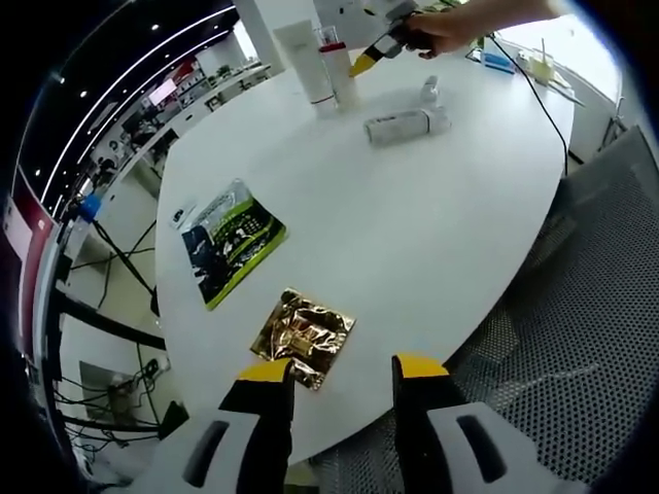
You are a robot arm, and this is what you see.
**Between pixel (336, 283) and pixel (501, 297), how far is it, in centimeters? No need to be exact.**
about 13 cm

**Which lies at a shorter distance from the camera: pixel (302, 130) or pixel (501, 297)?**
pixel (501, 297)

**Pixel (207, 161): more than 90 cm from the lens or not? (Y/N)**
N

